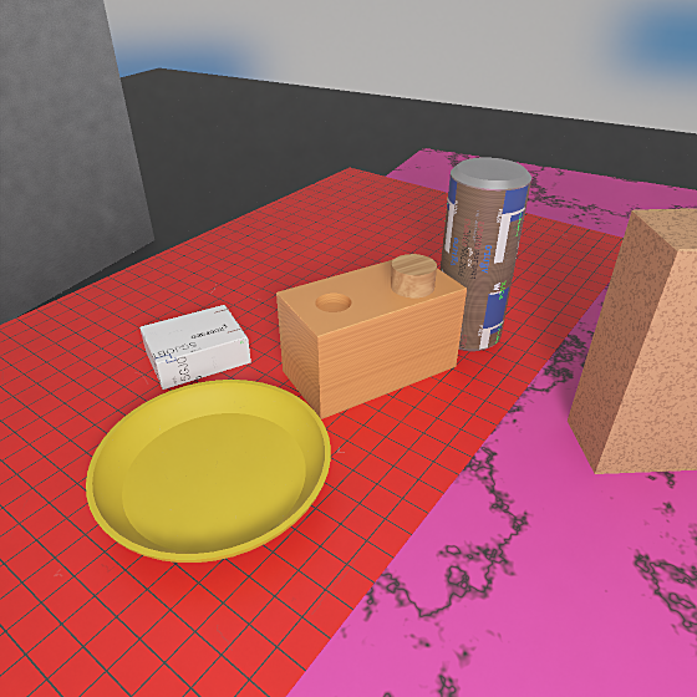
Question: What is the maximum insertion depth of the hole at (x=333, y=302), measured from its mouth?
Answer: around 0.7 cm

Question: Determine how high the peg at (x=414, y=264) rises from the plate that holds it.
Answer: around 1.7 cm

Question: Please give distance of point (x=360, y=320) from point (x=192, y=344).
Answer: around 13.0 cm

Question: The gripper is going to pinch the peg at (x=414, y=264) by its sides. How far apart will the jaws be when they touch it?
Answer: around 3.0 cm

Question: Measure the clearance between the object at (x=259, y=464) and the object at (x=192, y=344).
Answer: around 2.9 cm

